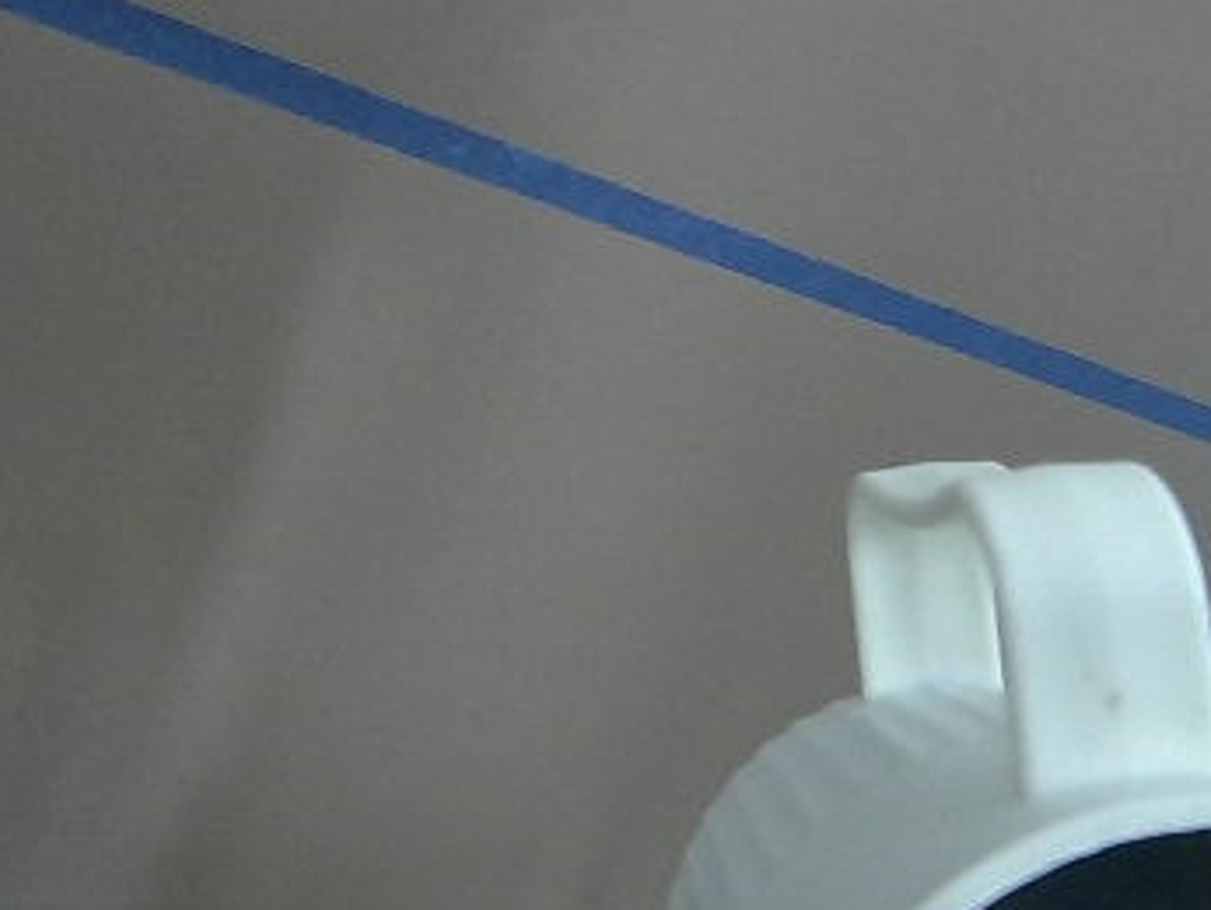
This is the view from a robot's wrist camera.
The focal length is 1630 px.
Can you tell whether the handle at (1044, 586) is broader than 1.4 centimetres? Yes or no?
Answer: yes
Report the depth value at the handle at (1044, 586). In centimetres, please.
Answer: Roughly 15.3 centimetres.
